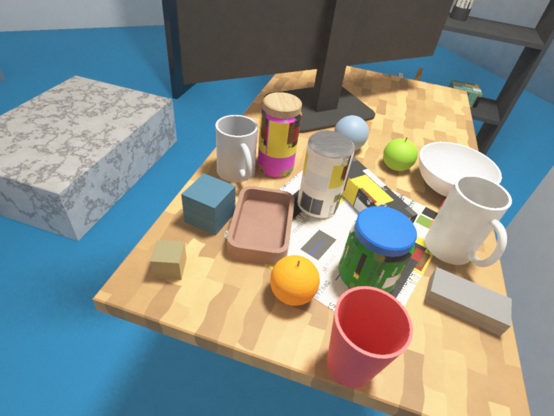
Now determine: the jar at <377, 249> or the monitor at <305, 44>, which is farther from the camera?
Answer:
the monitor
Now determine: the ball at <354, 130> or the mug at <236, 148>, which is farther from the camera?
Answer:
the ball
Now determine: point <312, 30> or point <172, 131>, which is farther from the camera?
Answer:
point <172, 131>
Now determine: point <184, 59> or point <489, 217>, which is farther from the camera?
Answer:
point <184, 59>
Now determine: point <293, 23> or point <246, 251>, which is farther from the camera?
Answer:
point <293, 23>
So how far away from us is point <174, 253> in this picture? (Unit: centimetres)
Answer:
approx. 44.7 cm
